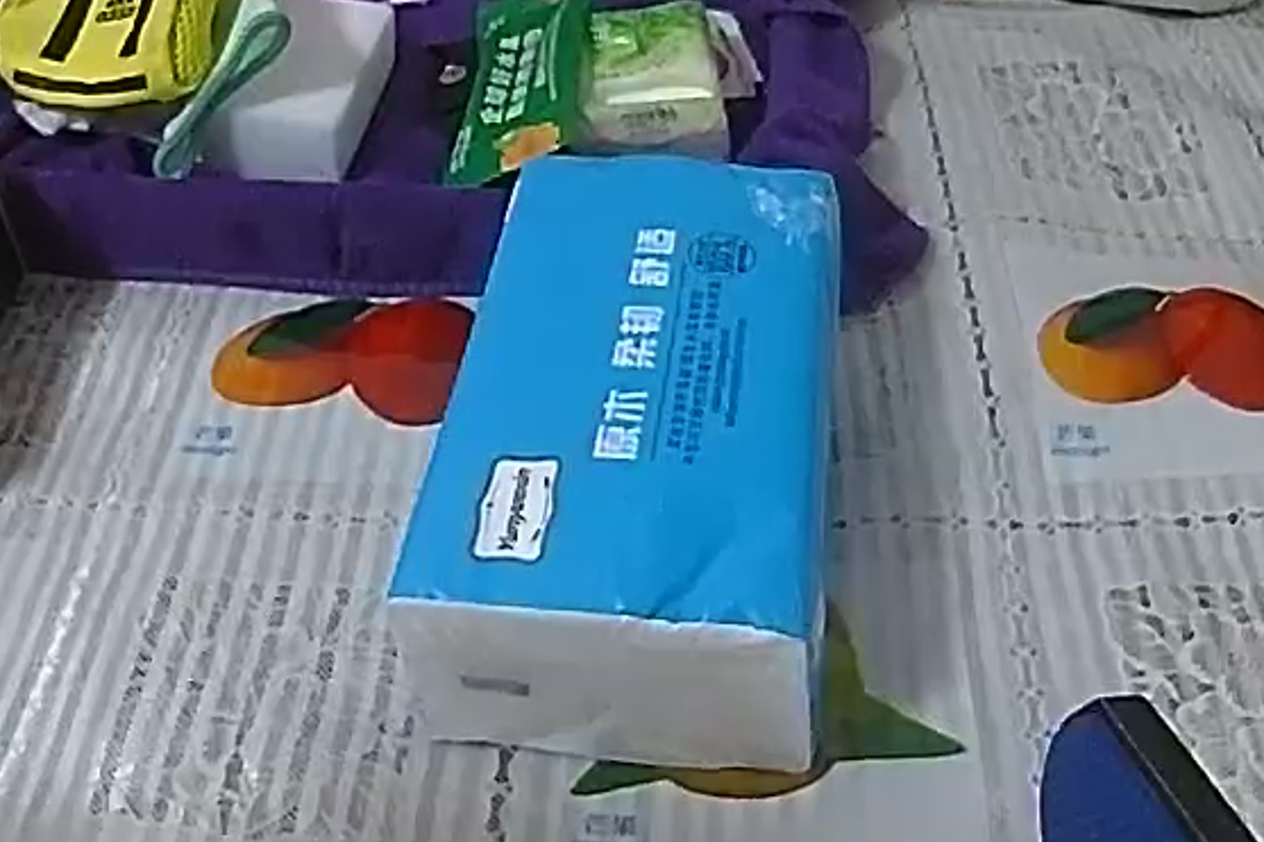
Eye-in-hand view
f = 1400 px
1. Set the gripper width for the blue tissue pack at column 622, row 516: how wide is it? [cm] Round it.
Approx. 9 centimetres.
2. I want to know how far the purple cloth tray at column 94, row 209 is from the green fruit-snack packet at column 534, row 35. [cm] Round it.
Approx. 17 centimetres.
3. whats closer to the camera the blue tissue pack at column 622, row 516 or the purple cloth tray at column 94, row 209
The blue tissue pack.
